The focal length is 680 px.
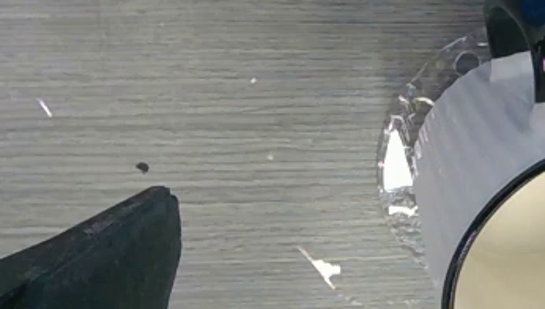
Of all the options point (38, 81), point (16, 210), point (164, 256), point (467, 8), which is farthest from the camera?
point (16, 210)

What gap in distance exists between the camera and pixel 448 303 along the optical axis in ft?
0.538

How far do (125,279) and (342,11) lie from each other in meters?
0.144

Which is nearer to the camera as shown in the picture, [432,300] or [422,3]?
[422,3]

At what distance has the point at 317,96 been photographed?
252 mm

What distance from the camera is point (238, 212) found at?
0.894 feet

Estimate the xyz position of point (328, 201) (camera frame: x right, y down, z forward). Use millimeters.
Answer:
(23, 18, 267)

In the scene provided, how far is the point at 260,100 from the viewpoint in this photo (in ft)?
0.834

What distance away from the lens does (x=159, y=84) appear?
256 millimetres

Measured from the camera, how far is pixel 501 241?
254mm

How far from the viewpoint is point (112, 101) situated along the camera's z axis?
0.260 metres

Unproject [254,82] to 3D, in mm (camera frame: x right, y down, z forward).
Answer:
(-6, -26, 252)

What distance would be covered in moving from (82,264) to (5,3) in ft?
0.552

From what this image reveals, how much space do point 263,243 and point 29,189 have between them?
0.296 feet

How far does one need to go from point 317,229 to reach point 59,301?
177 mm

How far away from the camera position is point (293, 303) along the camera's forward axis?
0.286m

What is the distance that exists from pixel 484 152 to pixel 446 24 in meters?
0.080

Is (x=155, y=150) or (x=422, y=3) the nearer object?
(x=422, y=3)

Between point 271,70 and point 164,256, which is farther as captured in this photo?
point 271,70

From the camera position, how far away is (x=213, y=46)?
0.815 ft

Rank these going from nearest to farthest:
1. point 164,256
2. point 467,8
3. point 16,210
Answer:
1. point 164,256
2. point 467,8
3. point 16,210

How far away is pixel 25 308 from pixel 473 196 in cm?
10.6

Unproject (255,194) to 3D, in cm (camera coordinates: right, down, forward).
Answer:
(-0.5, 1.5, 26.9)
